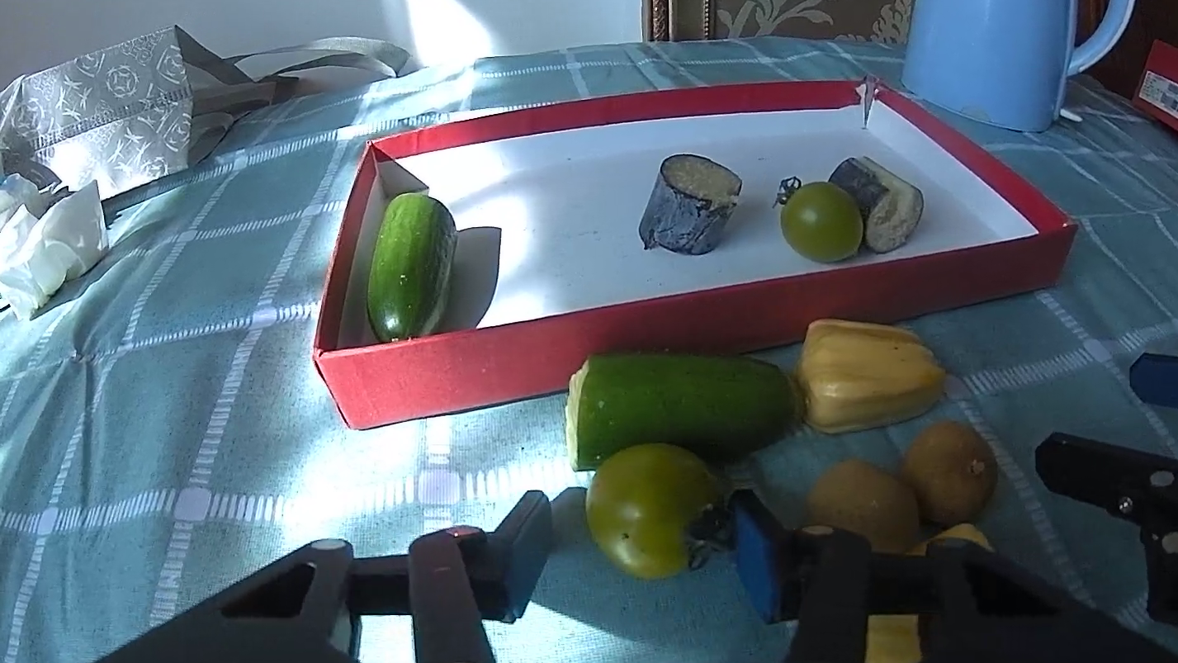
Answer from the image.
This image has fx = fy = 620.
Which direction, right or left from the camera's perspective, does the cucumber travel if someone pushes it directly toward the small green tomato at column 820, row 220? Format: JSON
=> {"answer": "right"}
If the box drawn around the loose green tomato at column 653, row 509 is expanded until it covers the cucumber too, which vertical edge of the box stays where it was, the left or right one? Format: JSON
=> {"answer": "right"}
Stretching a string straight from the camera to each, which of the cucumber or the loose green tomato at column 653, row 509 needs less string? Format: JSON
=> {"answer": "the loose green tomato"}
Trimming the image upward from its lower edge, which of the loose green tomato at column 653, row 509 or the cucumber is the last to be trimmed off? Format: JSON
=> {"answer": "the cucumber"}
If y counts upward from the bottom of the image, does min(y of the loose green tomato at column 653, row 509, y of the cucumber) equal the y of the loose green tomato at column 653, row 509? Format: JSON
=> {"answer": "yes"}
